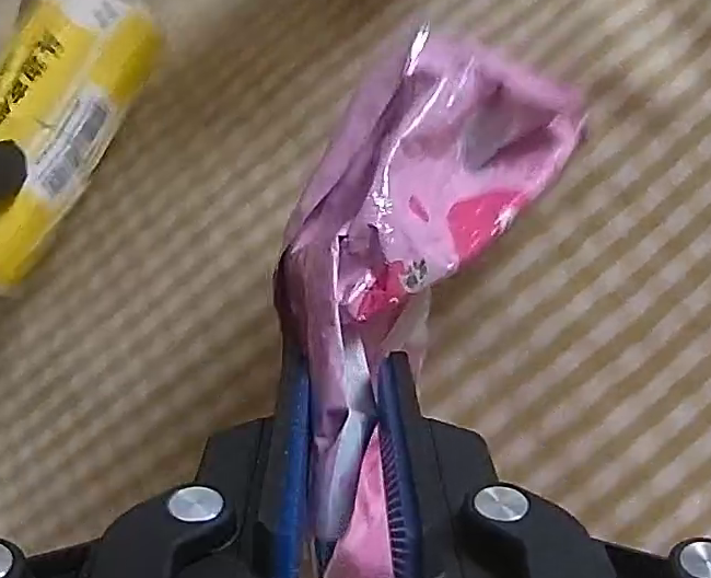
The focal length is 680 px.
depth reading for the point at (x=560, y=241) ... 179 millimeters
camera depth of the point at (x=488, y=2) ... 211 millimeters
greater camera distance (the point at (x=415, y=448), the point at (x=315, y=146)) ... the point at (x=315, y=146)
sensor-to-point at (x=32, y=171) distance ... 207 millimeters
